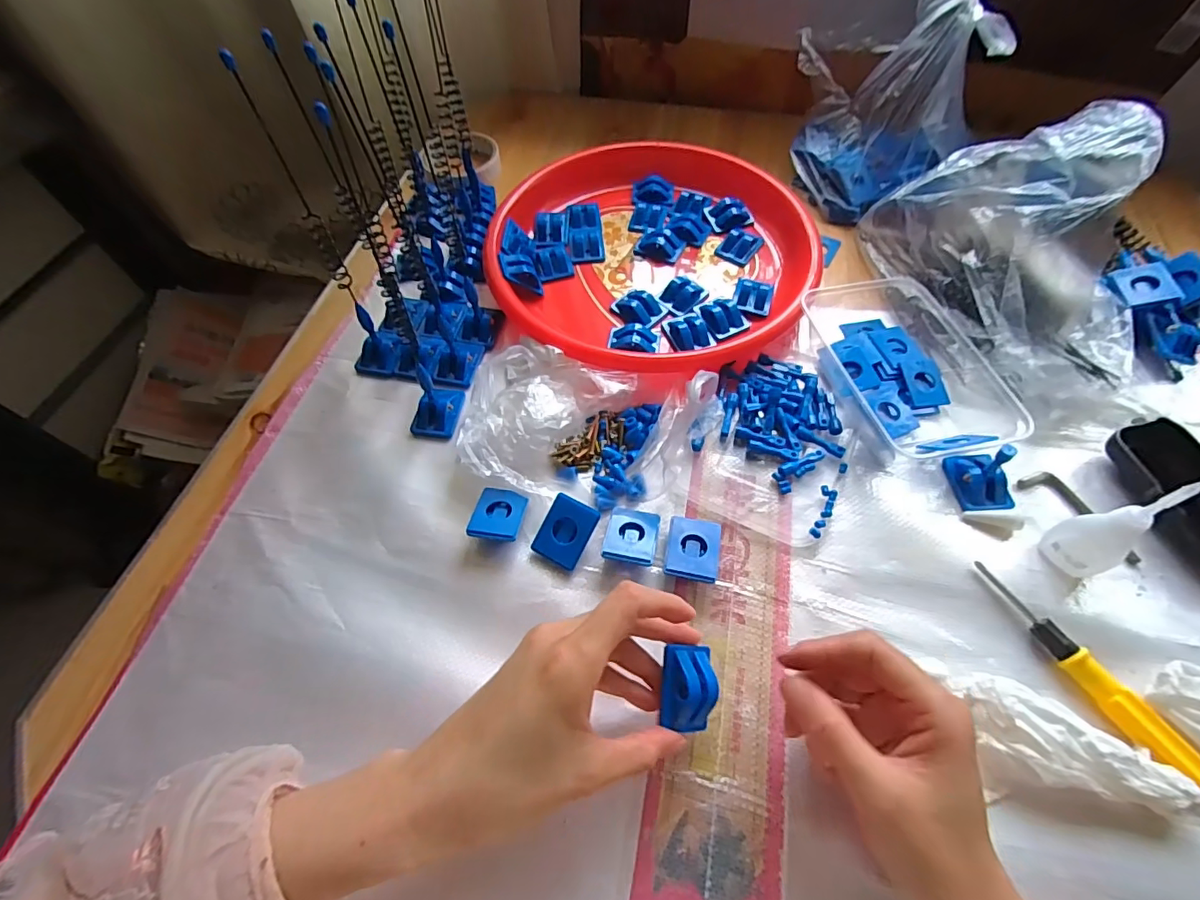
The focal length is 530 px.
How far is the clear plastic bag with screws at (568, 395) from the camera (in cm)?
38.7
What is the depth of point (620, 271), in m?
0.477
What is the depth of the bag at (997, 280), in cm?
40.8
